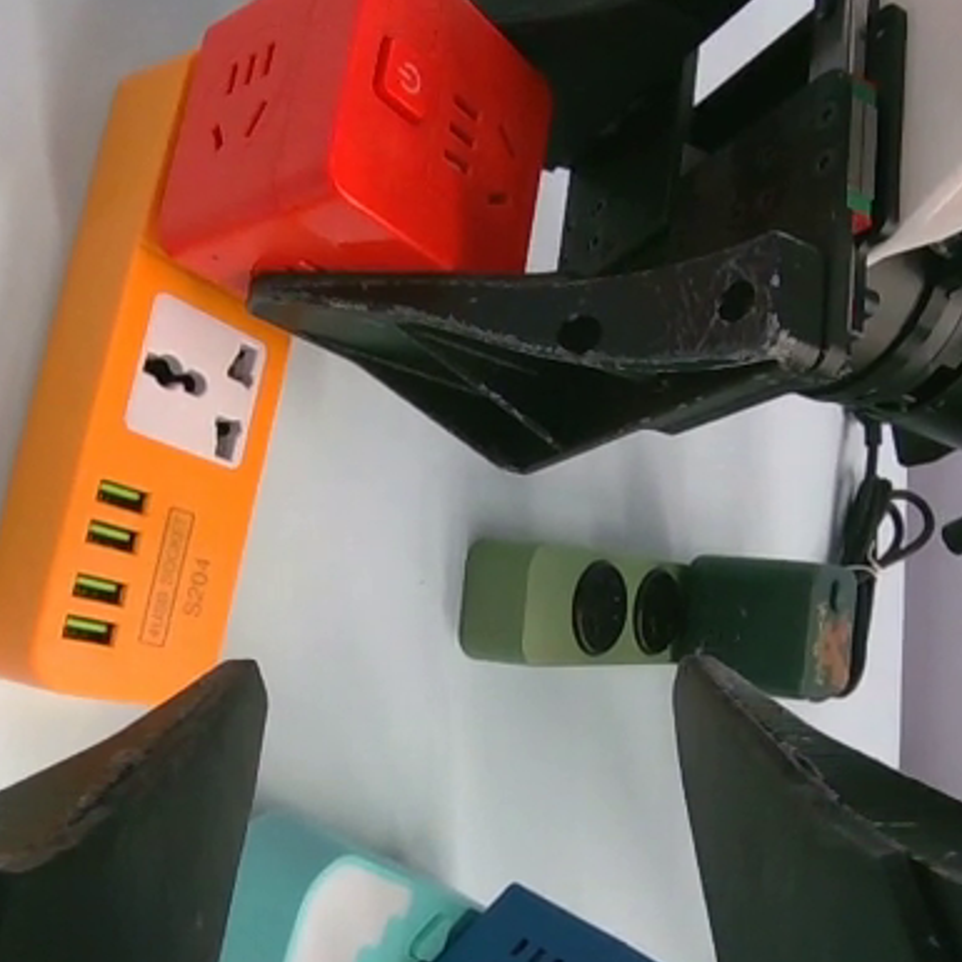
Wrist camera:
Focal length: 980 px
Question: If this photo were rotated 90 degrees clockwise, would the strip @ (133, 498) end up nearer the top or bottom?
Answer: top

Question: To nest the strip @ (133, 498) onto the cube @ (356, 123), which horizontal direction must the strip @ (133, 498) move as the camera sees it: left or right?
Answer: right

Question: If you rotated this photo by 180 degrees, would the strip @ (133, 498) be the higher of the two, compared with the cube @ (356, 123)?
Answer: yes

